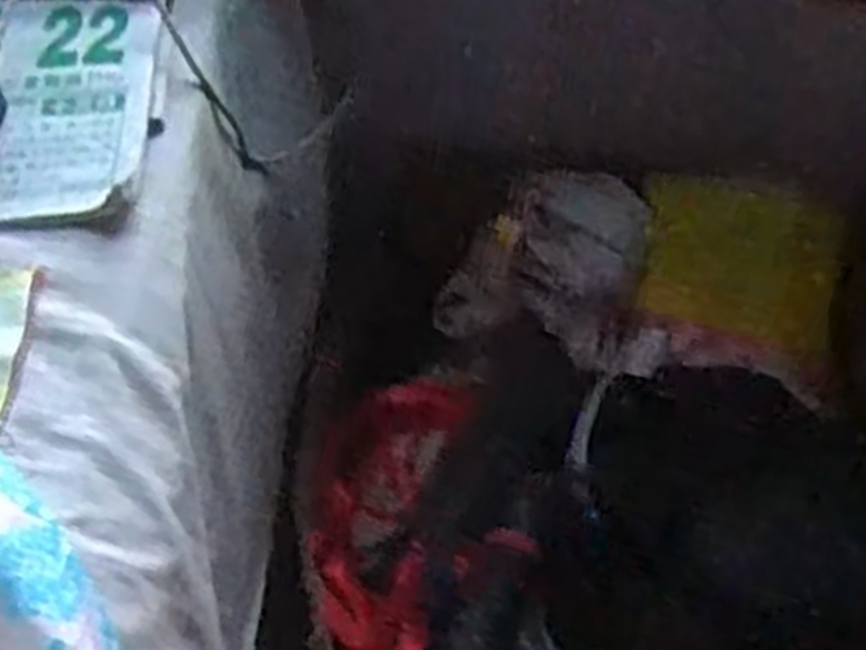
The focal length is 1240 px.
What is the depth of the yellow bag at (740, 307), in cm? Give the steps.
Edges: (798, 193), (798, 398)
Real size ≈ 13.8 cm
Size in the image = 398 - 193 = 205 px
Depth = focal length × real size / size in the image = 1240 × 13.8 / 205 = 83.5 cm
